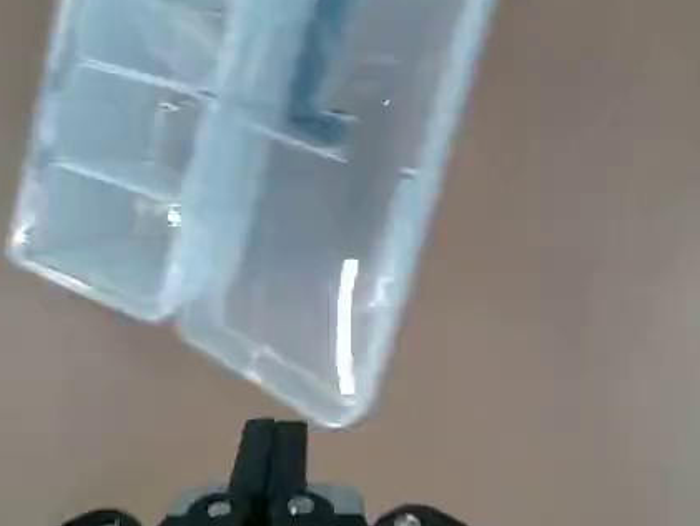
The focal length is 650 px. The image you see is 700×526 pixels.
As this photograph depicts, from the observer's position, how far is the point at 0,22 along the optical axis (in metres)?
0.453

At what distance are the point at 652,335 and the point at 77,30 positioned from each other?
339 mm

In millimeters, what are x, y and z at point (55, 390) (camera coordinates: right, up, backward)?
(-219, -95, -473)

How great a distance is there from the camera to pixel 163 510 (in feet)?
1.484

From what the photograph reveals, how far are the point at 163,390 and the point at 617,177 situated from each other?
12.41 inches

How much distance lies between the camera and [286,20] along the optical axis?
324 millimetres

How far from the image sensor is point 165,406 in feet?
1.454

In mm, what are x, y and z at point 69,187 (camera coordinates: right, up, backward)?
(-151, 41, -336)

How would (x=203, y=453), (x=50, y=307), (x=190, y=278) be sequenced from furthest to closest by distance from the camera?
(x=50, y=307), (x=203, y=453), (x=190, y=278)

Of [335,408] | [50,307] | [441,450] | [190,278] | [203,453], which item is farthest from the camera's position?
[50,307]

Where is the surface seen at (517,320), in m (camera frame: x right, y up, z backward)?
(0.092, -0.031, -0.362)

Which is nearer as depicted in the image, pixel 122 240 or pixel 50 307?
pixel 122 240

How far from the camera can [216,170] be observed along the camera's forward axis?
31.2 cm

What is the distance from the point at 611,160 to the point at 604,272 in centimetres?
5.8

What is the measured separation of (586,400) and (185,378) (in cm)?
25.1

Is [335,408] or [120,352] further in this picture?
[120,352]

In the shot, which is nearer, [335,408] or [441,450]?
[335,408]

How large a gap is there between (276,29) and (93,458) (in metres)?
0.336

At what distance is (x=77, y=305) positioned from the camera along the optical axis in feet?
1.504

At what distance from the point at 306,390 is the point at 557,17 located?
23.9 centimetres

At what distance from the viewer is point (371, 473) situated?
401 mm

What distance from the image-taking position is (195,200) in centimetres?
30.7

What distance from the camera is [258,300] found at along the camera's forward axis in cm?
37.2
